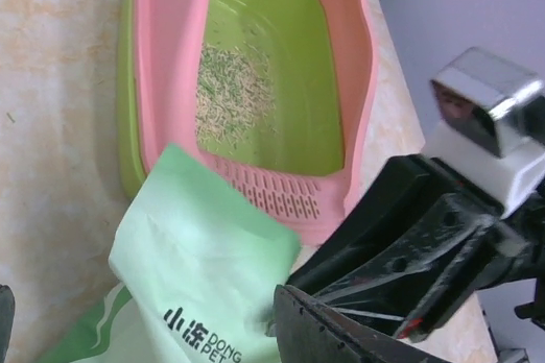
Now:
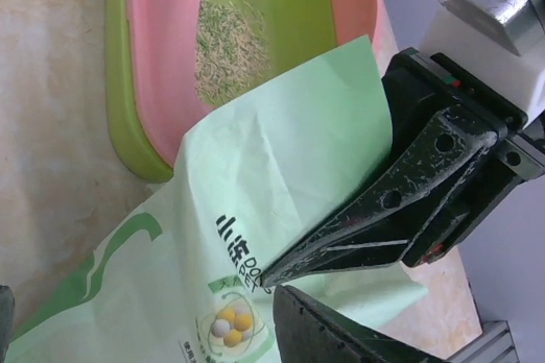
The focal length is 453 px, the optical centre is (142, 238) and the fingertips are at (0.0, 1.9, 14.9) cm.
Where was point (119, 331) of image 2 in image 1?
out of view
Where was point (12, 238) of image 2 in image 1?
[29, 276]
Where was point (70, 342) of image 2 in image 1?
out of view
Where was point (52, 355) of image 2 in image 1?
out of view
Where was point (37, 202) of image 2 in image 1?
[52, 243]
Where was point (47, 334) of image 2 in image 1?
out of view
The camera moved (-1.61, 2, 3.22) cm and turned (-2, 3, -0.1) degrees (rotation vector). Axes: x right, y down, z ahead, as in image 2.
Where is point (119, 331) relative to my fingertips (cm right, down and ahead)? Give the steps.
Same point in image 1: out of view, so can't triangulate
Depth by eye: about 24.9 cm
Right of the camera = (x - centre x) * depth / focal length = (119 - 142) * 24.9 / 453 = -1.3 cm
Down from the camera = (y - centre y) * depth / focal length = (331 - 238) * 24.9 / 453 = 5.1 cm
From the fingertips = (right, down, depth) - fingertips = (-1.3, 5.1, 24.9) - (0.0, 1.9, 14.9) = (-1.3, 3.2, 10.0) cm
Between the fingers? no
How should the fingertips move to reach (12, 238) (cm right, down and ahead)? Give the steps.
Same point in image 1: (29, 276)
Lens distortion: small
With the camera's turn undone = (29, 276) rotated by (2, -3, 0.1) degrees = (4, 260)
Shift in y = 260 - 238 = 22 px
Pixels from centre = 260 - 238 = 22 px
Depth = (focal length * move down - pixels from centre * move ahead) / shift = (453 * 2 - 22 * 3.22) / 22 = (906 - 70.84) / 22 = 835.16 / 22 = 38.0 cm
Right of the camera = (x - centre x) * depth / focal length = (12 - 142) * 38.0 / 453 = -10.9 cm
Down from the camera = (y - centre y) * depth / focal length = (238 - 238) * 38.0 / 453 = 0.0 cm
From the fingertips = (right, down, depth) - fingertips = (-10.9, 0.0, 38.0) - (0.0, 1.9, 14.9) = (-10.9, -1.9, 23.1) cm
Between the fingers? no
